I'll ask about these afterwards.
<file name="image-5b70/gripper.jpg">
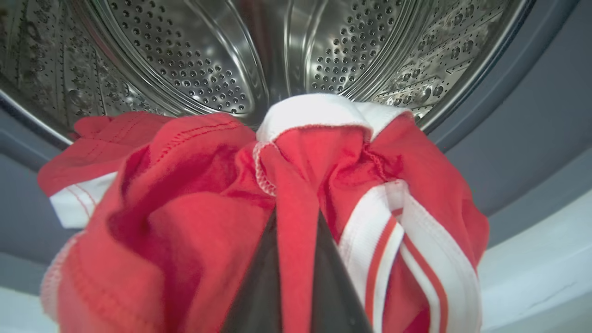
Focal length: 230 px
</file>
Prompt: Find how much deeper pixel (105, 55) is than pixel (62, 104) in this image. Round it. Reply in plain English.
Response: Roughly 8cm.

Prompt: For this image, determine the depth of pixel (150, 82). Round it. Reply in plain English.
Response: Close to 38cm.

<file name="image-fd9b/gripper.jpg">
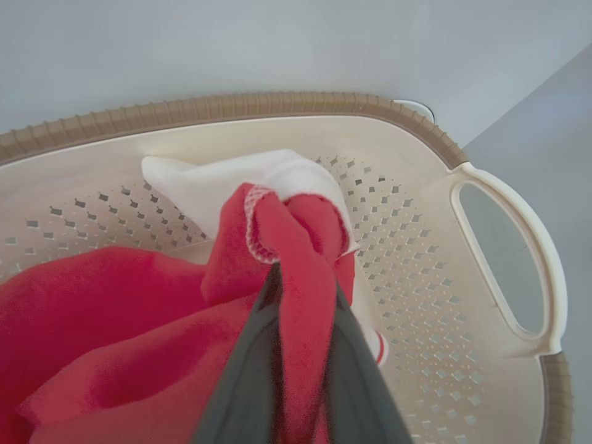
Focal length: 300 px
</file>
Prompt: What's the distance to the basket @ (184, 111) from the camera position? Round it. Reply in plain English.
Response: Somewhere near 17cm.

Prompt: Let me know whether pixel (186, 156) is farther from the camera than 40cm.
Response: no

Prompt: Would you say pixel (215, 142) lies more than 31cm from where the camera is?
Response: no

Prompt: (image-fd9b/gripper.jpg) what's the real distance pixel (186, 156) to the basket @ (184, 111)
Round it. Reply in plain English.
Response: About 3cm.

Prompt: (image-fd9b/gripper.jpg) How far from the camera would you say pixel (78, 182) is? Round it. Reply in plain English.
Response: 17cm, roughly.

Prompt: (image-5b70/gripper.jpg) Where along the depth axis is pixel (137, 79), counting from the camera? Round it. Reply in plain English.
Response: Around 36cm.

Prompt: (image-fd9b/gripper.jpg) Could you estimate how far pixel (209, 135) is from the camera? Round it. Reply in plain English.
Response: 18cm from the camera.

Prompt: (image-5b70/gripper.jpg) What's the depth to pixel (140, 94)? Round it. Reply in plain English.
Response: I'd say 36cm.

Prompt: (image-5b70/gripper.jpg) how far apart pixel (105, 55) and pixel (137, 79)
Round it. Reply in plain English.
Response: Around 5cm.

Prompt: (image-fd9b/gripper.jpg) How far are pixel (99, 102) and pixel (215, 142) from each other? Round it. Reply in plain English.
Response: About 8cm apart.

